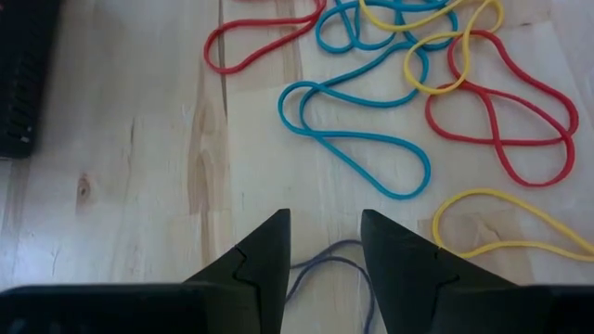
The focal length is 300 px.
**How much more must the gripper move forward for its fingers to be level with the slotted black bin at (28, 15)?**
3.6 inches.

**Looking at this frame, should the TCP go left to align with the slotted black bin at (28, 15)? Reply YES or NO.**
YES.

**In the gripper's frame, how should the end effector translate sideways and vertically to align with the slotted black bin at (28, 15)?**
6.5 inches to the left / 3.1 inches up.

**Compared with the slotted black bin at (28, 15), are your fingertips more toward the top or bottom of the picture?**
Bottom.

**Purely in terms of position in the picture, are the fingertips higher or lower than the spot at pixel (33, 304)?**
Higher.

